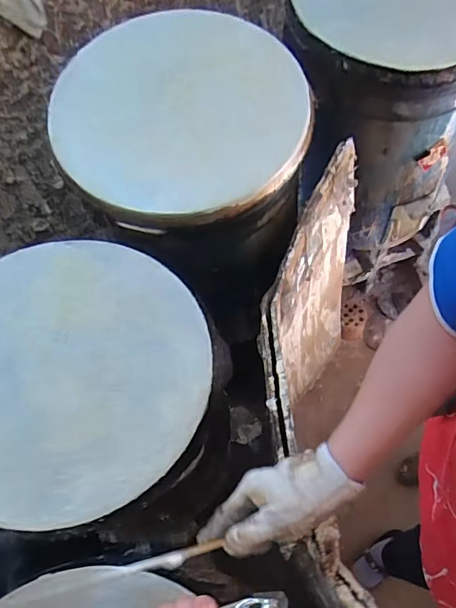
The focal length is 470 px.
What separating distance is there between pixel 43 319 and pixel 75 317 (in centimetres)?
4.0

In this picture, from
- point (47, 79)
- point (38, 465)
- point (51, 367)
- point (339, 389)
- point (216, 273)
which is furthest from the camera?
point (339, 389)

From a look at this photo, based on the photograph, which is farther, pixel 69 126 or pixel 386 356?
pixel 69 126

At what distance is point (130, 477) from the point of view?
547mm

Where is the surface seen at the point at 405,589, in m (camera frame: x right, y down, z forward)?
(0.466, 0.751, 1.086)

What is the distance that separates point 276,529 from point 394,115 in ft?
2.48

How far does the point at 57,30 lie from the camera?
103.4 centimetres

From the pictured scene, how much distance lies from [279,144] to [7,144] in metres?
0.58

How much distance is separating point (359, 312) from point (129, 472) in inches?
43.82

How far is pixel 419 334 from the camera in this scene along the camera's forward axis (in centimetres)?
42.1

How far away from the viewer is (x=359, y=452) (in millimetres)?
431

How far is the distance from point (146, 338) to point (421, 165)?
0.70 metres

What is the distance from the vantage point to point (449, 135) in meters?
0.96

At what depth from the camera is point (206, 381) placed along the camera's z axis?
0.60 m

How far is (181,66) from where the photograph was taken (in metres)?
0.80

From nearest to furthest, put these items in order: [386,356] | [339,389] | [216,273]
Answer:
1. [386,356]
2. [216,273]
3. [339,389]

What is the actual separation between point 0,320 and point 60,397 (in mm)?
136

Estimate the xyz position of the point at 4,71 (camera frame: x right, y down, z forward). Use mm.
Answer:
(-388, -394, 1014)

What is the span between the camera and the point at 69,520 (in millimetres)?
535

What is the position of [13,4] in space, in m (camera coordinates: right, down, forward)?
(-0.340, -0.469, 0.951)

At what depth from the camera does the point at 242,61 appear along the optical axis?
822 millimetres

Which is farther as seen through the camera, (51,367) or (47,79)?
(47,79)

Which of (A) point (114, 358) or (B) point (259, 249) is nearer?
(A) point (114, 358)
